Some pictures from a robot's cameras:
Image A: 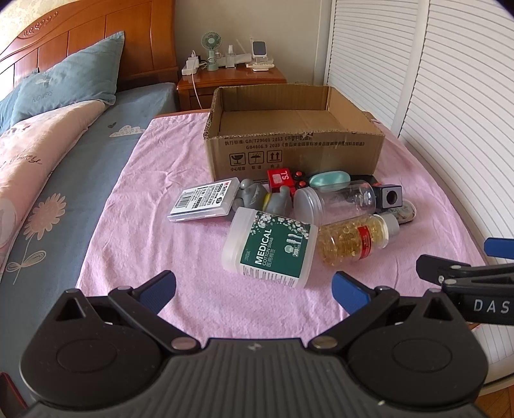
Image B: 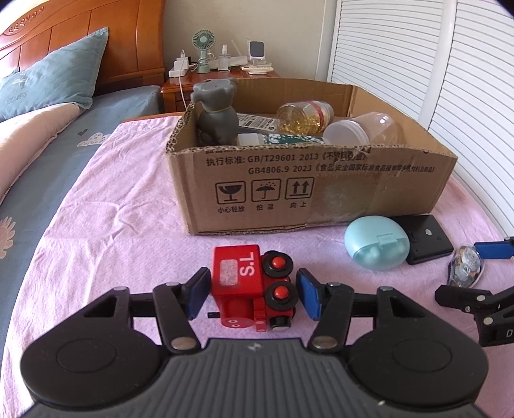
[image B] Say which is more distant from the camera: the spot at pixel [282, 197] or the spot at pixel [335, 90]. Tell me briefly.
The spot at pixel [335, 90] lies farther out.
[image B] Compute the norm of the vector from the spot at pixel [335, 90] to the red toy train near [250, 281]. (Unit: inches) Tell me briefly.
approx 13.8 in
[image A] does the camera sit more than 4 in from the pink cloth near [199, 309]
yes
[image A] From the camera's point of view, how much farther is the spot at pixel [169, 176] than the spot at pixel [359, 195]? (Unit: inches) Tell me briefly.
Around 2.6 in deeper.
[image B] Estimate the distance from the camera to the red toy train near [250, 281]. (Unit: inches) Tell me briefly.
I'd estimate 5.0 in.
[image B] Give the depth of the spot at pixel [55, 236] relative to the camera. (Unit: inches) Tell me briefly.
Estimated at 7.0 in.
